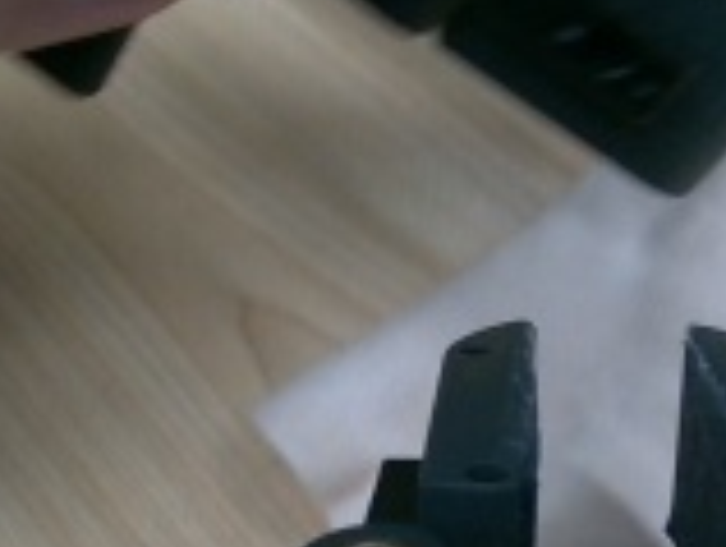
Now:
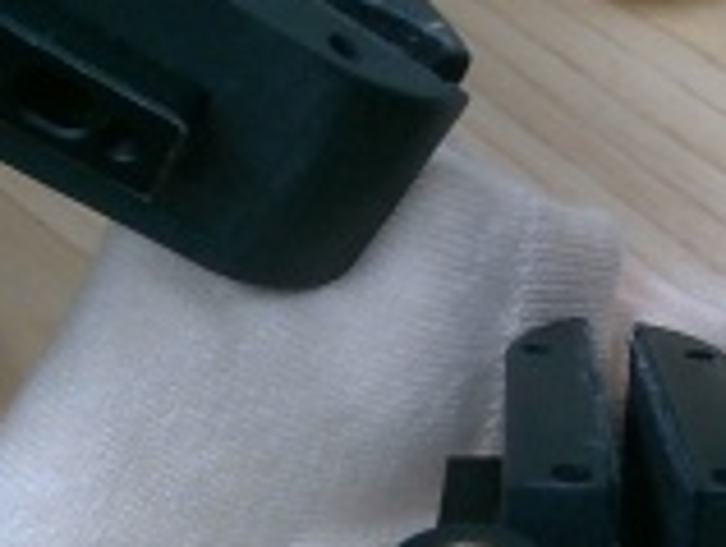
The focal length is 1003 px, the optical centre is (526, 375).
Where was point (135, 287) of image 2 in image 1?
moved
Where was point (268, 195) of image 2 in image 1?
moved
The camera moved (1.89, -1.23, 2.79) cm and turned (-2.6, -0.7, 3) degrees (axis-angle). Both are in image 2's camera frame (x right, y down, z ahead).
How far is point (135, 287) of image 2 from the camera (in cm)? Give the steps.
Match in image 1: it moved, so can't triangulate
Estimated depth ≈ 9.9 cm
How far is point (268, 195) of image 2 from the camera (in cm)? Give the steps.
Match in image 1: it moved, so can't triangulate
Estimated depth ≈ 7.8 cm
